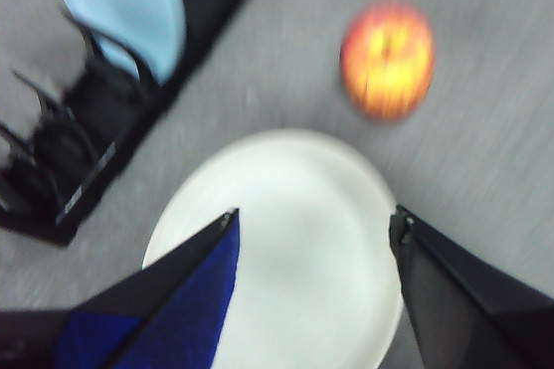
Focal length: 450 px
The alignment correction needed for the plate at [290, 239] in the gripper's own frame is 2.0 centimeters to the left and 12.6 centimeters down.
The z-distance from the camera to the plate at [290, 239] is 34.5 centimeters.
